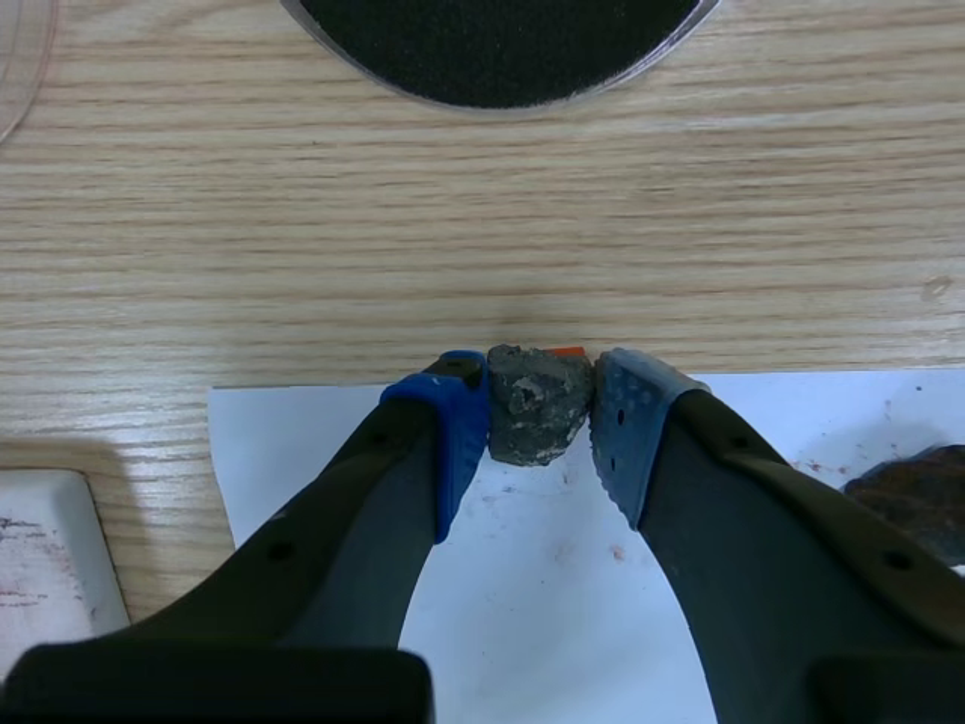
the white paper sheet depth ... 14.2 cm
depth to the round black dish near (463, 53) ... 10.1 cm
